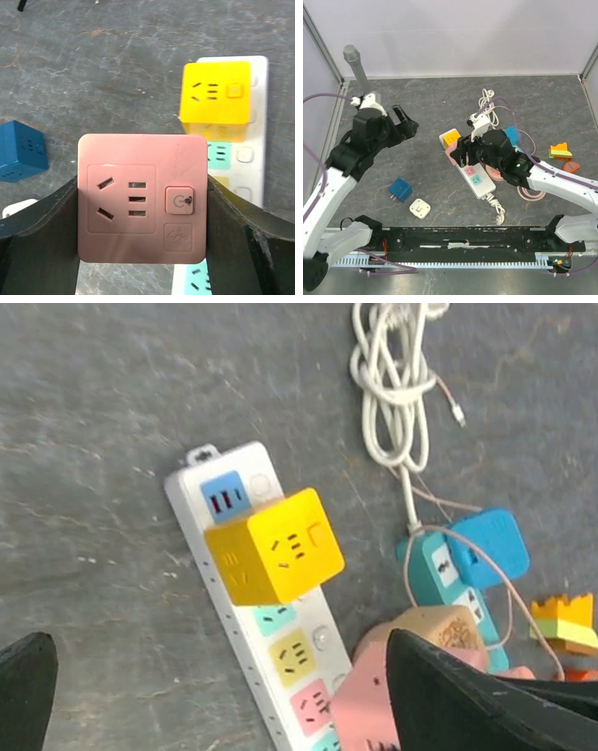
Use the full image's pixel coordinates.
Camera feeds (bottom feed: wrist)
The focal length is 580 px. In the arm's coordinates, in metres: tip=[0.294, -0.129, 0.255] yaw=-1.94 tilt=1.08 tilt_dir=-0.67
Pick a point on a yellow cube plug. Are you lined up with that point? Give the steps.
Yellow cube plug: at (276, 545)
Going straight down, the gripper lands at: (30, 644)
Offset right in the picture ≈ 0.127 m
Offset up in the picture ≈ 0.060 m
Picture right, in the arm's axes = (cos(yaw), sin(yaw)) = (cos(-1.94), sin(-1.94)) = (-0.361, -0.933)
Picture up, in the arm's axes = (-sin(yaw), cos(yaw)) = (0.933, -0.361)
Move = offset right × picture right + offset up × picture up = 0.127 × (-0.361, -0.933) + 0.060 × (0.933, -0.361) = (0.010, -0.140) m
New position = tip + move = (0.294, -0.129) + (0.010, -0.140) = (0.304, -0.269) m
Length of the move = √(0.010² + (-0.140)²) = 0.140 m
Lined up (within 0.02 m)? 0.140 ≥ 0.02, so no
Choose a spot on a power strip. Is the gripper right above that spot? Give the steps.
Power strip: at (255, 480)
Going straight down, the gripper lands at: (30, 644)
Offset right in the picture ≈ 0.148 m
Offset up in the picture ≈ 0.117 m
Picture right, in the arm's axes = (cos(yaw), sin(yaw)) = (cos(-1.94), sin(-1.94)) = (-0.361, -0.933)
Picture up, in the arm's axes = (-sin(yaw), cos(yaw)) = (0.933, -0.361)
Move = offset right × picture right + offset up × picture up = 0.148 × (-0.361, -0.933) + 0.117 × (0.933, -0.361) = (0.056, -0.180) m
New position = tip + move = (0.294, -0.129) + (0.056, -0.180) = (0.350, -0.309) m
Length of the move = √(0.056² + (-0.180)²) = 0.189 m
Lined up (within 0.02 m)? 0.189 ≥ 0.02, so no
